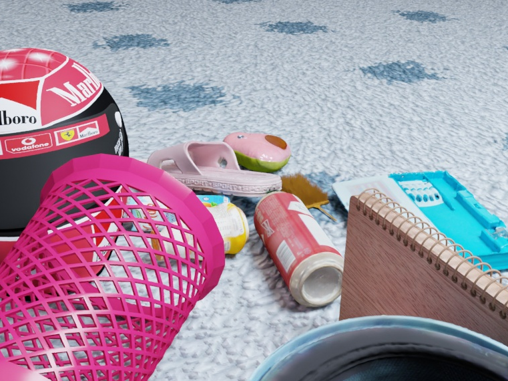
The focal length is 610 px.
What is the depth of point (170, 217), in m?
0.757
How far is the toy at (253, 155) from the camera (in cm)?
94.3
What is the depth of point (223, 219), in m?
0.680
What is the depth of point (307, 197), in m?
0.849
